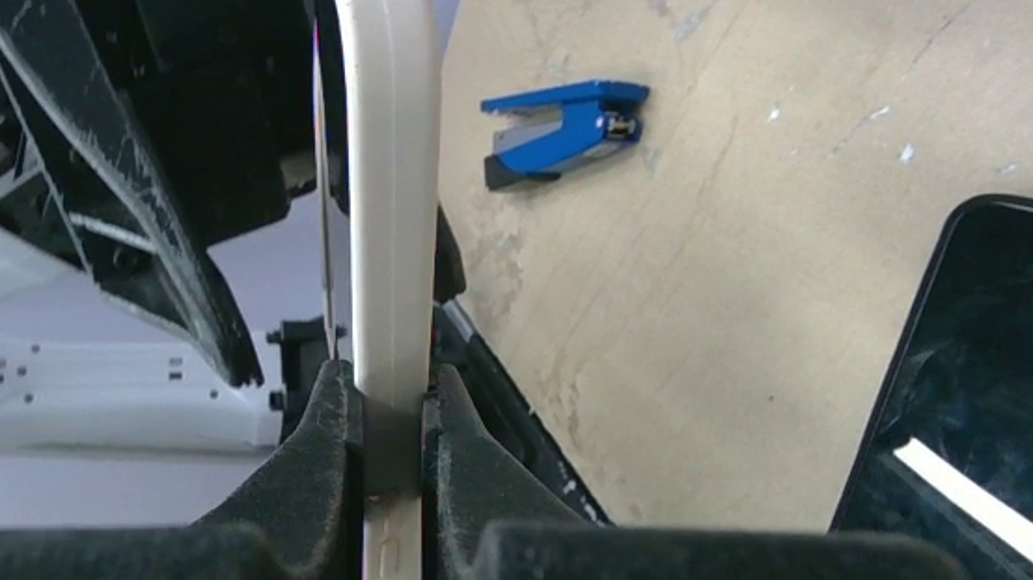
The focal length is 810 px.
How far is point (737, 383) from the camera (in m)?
0.363
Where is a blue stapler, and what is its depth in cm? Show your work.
Pixel: (578, 125)
Opposite edges: (557, 86), (572, 168)
Size in the image = √((572 - 557)² + (168 - 86)²) = 83 px
Actual size ≈ 4.8 cm
Depth = focal length · actual size / size in the image = 810 · 4.8 / 83 = 46.8 cm
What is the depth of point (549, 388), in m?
0.511
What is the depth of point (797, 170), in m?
0.342
